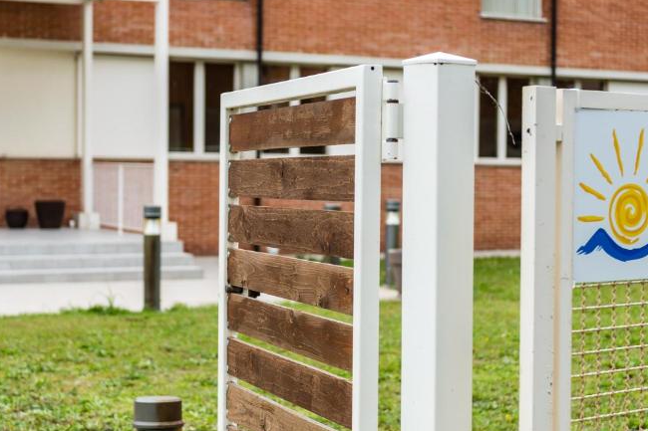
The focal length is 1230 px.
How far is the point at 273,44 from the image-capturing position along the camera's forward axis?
2061 cm

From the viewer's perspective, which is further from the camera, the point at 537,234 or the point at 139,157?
the point at 139,157

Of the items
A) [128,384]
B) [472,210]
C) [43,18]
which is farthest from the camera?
[43,18]

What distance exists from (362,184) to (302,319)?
60 cm

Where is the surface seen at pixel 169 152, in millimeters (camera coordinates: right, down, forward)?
(-2515, -1026, 20061)

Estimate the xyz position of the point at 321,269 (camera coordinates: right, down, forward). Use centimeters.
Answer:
(-1, 16, 367)

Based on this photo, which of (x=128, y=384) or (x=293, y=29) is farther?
(x=293, y=29)

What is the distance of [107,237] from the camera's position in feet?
56.4

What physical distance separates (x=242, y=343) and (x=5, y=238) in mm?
13185

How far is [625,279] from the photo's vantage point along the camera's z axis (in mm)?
3802

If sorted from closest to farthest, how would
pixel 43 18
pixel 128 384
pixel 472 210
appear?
pixel 472 210, pixel 128 384, pixel 43 18

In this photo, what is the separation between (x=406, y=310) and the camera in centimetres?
339

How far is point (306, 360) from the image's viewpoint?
29.6ft

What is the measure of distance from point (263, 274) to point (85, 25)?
15702 millimetres

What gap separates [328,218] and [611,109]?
0.95 metres

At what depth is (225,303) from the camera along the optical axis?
14.5 ft

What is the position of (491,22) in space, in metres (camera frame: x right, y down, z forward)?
(3.07, -3.54, 22.34)

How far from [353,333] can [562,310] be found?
2.30 feet

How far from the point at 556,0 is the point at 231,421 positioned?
63.9ft

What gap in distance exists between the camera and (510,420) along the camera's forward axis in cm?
703

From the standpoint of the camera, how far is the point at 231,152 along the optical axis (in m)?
4.47

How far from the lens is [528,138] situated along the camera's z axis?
3.61 meters

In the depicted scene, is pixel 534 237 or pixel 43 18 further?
pixel 43 18
